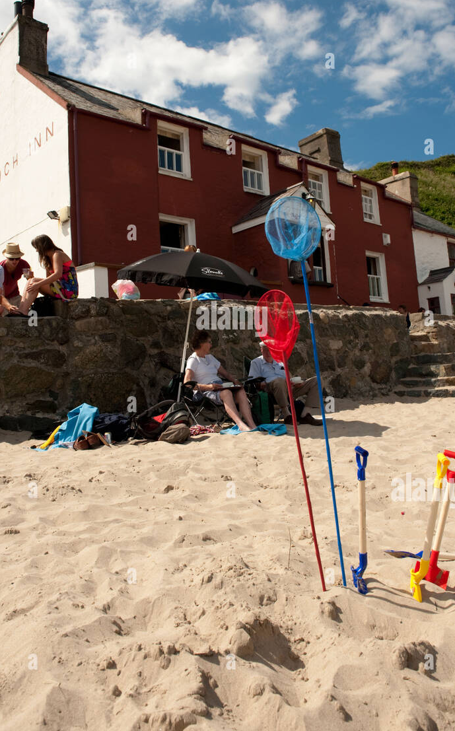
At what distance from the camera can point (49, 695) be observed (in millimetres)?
1743

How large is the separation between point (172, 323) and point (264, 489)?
11.5ft

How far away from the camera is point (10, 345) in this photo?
18.7ft

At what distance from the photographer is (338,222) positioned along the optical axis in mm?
17752

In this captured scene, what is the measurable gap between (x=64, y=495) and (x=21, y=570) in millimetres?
1038

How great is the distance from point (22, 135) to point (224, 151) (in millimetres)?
5318

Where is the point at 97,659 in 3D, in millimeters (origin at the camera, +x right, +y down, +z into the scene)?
(-446, 1006, 1930)

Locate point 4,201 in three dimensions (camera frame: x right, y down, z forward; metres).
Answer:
(-6.03, -4.44, 14.91)

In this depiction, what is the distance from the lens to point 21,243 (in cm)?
1407

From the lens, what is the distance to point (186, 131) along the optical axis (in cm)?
1456

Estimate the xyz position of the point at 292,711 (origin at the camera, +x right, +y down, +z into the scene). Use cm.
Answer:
(20, 108, 175)

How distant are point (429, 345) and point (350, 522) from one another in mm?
7478

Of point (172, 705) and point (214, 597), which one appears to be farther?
point (214, 597)

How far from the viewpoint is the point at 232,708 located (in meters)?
1.78

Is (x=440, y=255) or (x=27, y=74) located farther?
(x=440, y=255)

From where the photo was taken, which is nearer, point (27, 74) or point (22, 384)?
point (22, 384)

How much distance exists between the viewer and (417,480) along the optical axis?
3.96 meters

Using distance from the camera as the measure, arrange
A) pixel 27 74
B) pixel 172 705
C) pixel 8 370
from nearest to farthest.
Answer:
pixel 172 705, pixel 8 370, pixel 27 74

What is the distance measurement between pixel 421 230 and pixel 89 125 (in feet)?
45.1

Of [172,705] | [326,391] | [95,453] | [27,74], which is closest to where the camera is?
[172,705]

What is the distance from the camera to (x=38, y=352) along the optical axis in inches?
230

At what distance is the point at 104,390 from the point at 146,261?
5.17 feet

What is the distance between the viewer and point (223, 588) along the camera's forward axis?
233cm
